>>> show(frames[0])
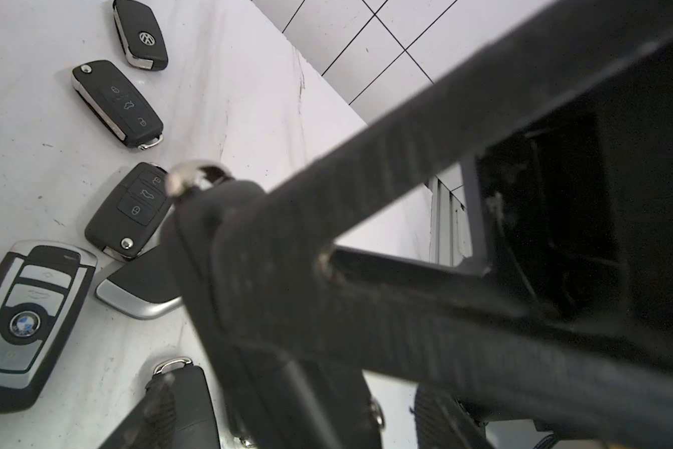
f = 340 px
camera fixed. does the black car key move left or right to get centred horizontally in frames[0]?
right
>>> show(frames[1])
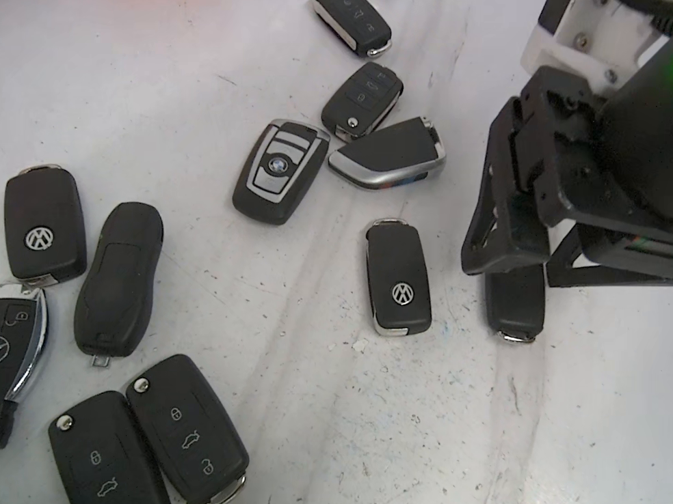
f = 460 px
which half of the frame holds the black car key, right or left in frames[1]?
left
